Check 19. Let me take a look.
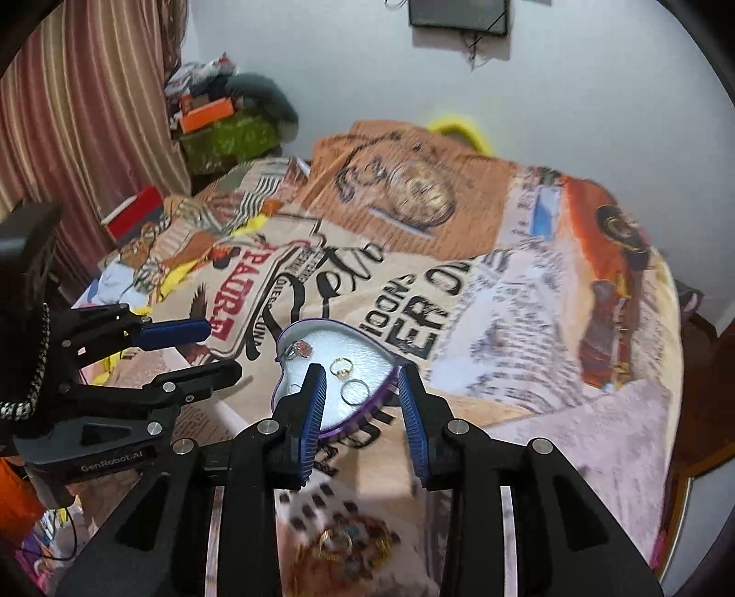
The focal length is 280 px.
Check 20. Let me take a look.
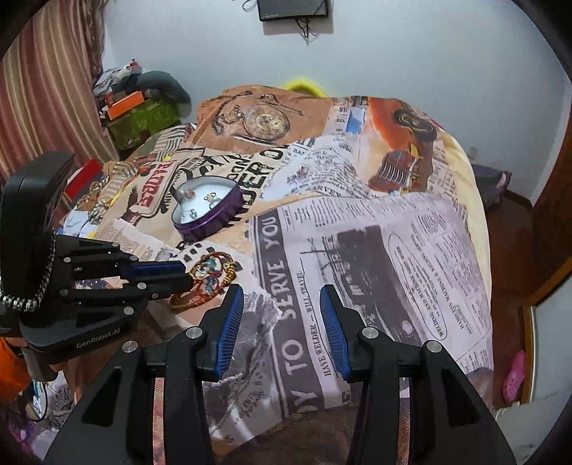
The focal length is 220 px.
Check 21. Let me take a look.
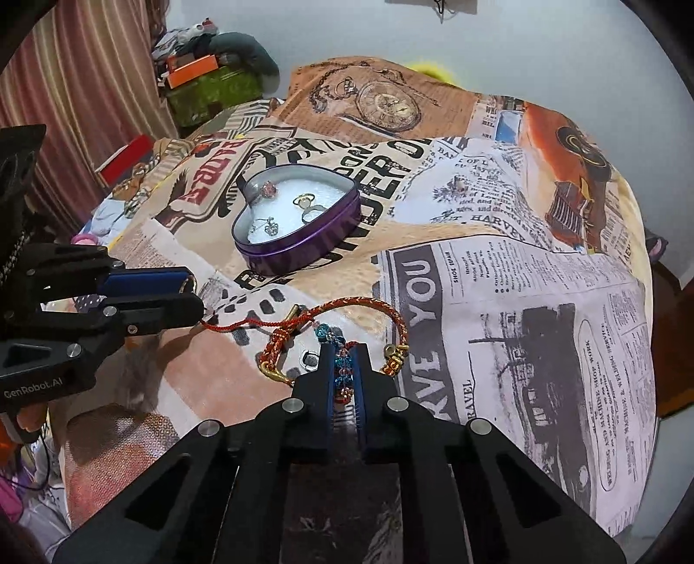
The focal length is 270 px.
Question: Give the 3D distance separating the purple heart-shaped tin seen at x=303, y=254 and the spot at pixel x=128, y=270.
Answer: about 11.9 centimeters

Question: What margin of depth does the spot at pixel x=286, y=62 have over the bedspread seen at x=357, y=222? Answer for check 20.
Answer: about 81.2 centimeters

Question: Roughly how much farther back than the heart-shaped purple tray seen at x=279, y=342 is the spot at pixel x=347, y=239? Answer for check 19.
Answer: about 21.3 centimeters

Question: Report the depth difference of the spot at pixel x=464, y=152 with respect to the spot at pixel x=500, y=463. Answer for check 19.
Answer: about 48.6 centimeters

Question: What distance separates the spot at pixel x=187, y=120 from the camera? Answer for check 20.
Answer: about 157.1 centimeters

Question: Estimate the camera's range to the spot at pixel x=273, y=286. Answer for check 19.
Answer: about 30.0 centimeters

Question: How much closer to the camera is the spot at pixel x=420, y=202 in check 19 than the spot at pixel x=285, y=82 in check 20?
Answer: 69.9 centimeters

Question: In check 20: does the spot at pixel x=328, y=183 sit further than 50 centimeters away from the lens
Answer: no

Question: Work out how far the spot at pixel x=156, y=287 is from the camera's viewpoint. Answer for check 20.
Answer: about 14.6 centimeters

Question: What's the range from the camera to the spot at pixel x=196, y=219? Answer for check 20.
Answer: about 25.6 centimeters

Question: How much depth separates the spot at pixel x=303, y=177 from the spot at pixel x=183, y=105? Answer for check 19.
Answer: about 17.6 centimeters

